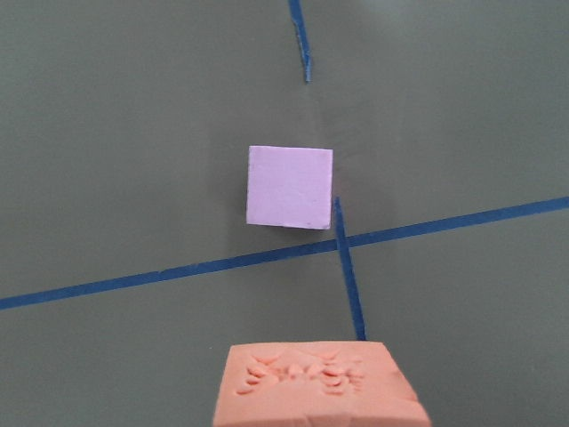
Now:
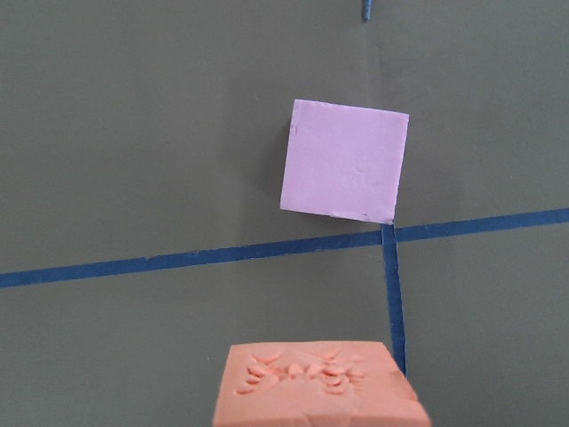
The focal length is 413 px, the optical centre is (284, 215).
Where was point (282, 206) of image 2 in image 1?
[248, 221]
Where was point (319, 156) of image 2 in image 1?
[271, 184]
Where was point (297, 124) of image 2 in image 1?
[254, 163]
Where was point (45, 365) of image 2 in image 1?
[86, 361]
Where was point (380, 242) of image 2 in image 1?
[336, 248]
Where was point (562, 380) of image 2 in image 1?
[499, 352]
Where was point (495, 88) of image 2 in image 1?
[413, 123]
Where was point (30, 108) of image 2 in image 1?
[72, 168]
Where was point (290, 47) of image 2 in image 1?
[255, 108]
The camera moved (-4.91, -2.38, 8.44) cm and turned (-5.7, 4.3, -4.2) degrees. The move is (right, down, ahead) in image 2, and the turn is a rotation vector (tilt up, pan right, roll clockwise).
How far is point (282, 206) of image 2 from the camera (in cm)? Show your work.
Match in image 1: (248, 221)
Lens distortion: small
With the camera's turn undone = (248, 221) rotated by (5.7, -4.3, 4.2) degrees = (217, 176)
Shift in x = 217 − 282 = -65 px
Pixels from centre = 217 − 284 = -67 px
Depth = (focal length × move right − pixels from centre × move ahead) ÷ shift = (413 × (-4.91) − (-67) × 8.44) ÷ (-65) = (-2027.83 − (-565.48)) ÷ (-65) = -1462.35 ÷ (-65) = 22.5 cm
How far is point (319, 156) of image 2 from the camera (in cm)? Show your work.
Match in image 1: (271, 184)
Lens distortion: small
With the camera's turn undone = (271, 184) rotated by (5.7, -4.3, 4.2) degrees = (243, 140)
Shift in x = 243 − 319 = -76 px
Pixels from centre = 243 − 284 = -41 px
Depth = (focal length × move right − pixels from centre × move ahead) ÷ shift = (413 × (-4.91) − (-41) × 8.44) ÷ (-76) = (-2027.83 − (-346.04)) ÷ (-76) = -1681.79 ÷ (-76) = 22.1 cm
